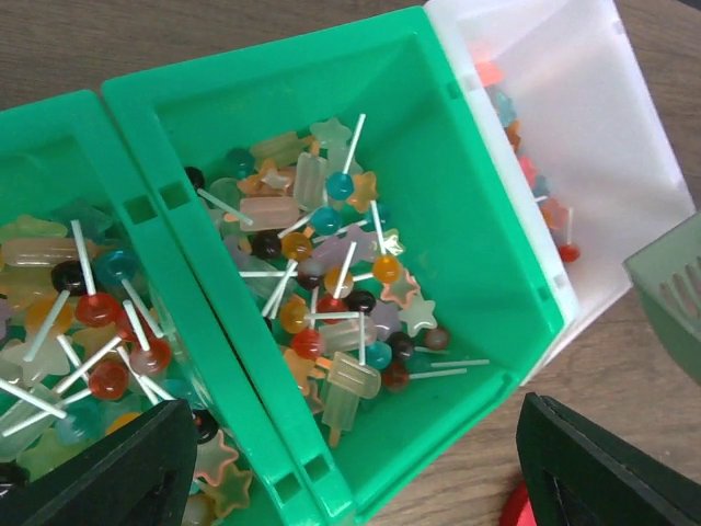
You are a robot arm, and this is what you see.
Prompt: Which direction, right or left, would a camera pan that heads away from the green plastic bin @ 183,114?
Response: right

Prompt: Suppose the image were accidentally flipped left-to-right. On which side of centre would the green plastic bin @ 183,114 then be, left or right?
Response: right

